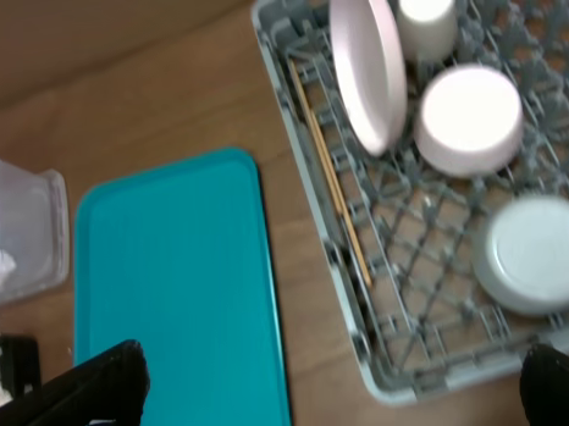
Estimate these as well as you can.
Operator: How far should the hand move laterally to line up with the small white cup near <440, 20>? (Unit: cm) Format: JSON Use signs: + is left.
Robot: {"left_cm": -11.1}
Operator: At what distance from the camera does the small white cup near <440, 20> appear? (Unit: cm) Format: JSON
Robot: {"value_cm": 41.5}
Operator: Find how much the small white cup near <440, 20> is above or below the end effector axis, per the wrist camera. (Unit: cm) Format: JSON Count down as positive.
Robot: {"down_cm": -8.9}
